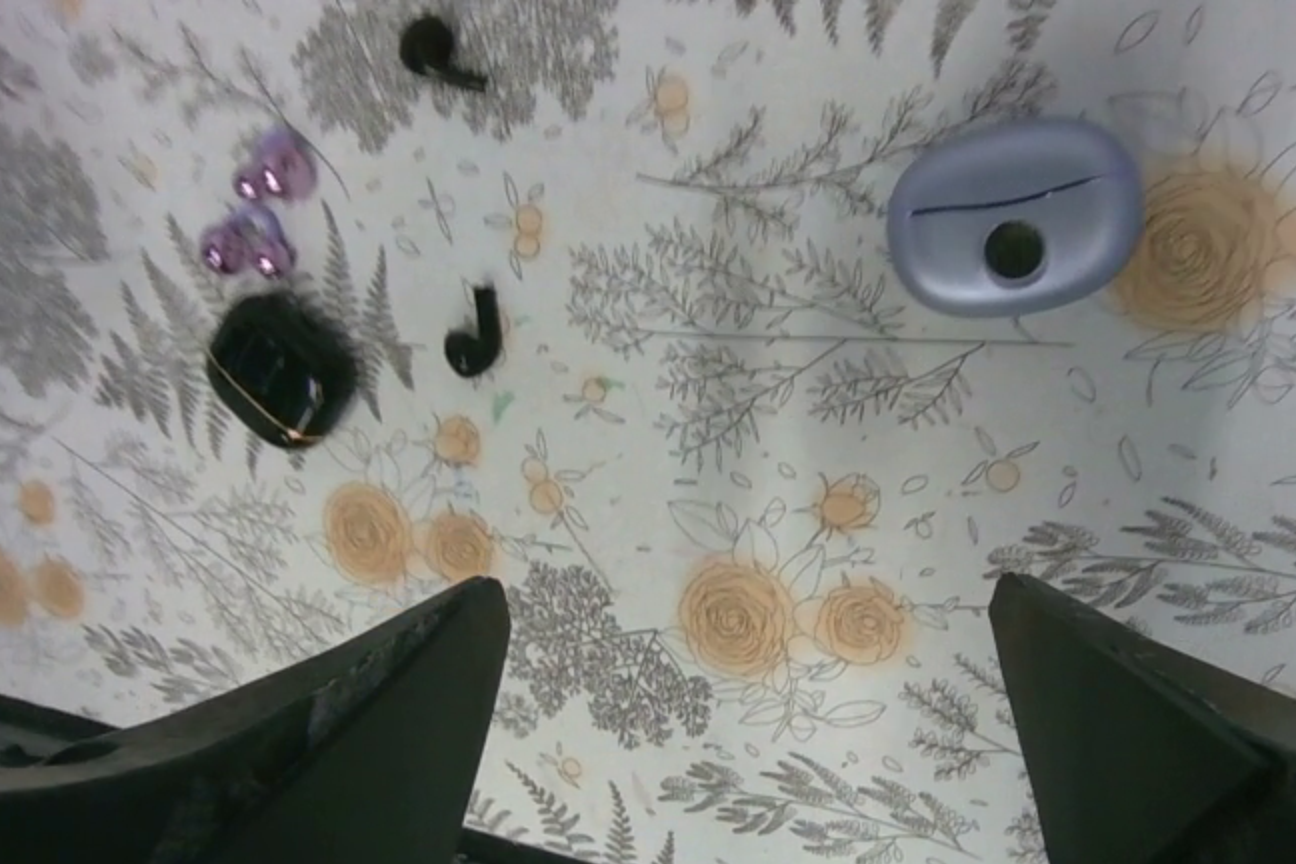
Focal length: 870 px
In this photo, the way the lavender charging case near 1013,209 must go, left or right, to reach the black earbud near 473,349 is left.
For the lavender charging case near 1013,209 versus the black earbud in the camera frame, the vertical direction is up.
